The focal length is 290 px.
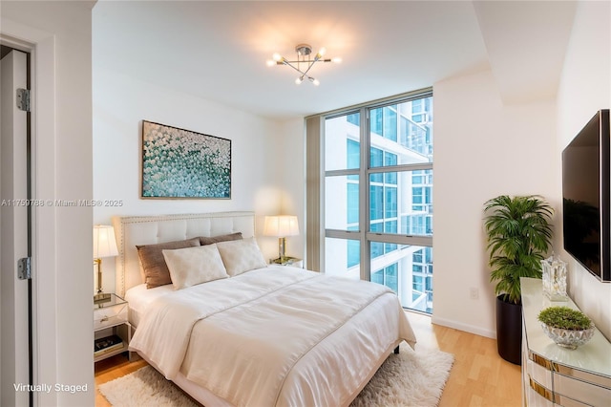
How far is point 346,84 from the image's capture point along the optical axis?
129 inches

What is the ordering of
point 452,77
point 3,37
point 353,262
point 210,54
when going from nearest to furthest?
point 3,37 → point 210,54 → point 452,77 → point 353,262

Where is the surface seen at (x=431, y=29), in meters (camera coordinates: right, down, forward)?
(0.95, -1.31, 2.21)

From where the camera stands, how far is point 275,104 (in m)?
3.99

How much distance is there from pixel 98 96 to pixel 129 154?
60 centimetres

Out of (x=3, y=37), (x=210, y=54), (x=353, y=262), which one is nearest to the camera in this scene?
(x=3, y=37)

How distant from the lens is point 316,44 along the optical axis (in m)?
2.43

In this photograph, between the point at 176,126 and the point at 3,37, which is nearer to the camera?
the point at 3,37

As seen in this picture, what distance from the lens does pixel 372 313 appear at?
2248 mm

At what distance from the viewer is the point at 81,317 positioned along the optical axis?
4.65 feet

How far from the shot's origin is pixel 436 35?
7.53 feet

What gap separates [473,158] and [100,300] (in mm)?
3895

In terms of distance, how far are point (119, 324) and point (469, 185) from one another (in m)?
3.64

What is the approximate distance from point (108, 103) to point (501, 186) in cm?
403

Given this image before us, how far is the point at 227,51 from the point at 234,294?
2097 mm

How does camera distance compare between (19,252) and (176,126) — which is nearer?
(19,252)

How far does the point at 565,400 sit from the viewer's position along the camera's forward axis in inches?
44.8

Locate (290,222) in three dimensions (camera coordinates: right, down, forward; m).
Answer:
(-0.21, 0.27, 4.24)

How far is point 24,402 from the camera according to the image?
1311 millimetres

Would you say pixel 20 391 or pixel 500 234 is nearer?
pixel 20 391

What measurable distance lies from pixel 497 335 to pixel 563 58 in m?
2.28

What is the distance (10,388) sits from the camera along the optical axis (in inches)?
53.1

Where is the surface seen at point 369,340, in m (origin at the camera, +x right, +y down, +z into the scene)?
(0.45, 0.97, 2.07)
